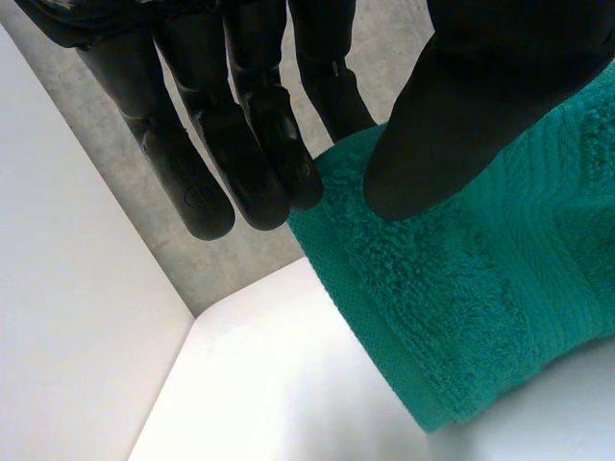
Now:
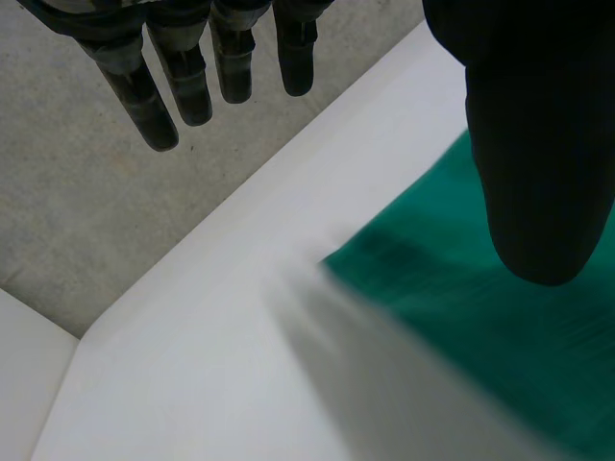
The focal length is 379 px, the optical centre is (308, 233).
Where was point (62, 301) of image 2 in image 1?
[191, 278]
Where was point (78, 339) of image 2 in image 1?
[194, 318]
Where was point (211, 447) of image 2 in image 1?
out of view
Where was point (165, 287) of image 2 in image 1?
[293, 295]
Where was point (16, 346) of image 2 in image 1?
[153, 307]
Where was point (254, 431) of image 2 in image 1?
out of view
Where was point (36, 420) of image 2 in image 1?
[157, 380]
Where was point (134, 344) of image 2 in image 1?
[259, 340]
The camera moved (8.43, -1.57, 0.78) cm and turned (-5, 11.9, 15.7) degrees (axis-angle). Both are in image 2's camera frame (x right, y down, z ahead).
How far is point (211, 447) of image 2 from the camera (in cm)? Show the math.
In image 1: out of view, so can't triangulate
Depth by eye ≈ 22.7 cm
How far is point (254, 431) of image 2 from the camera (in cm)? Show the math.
In image 1: out of view, so can't triangulate
Depth by eye ≈ 21.5 cm
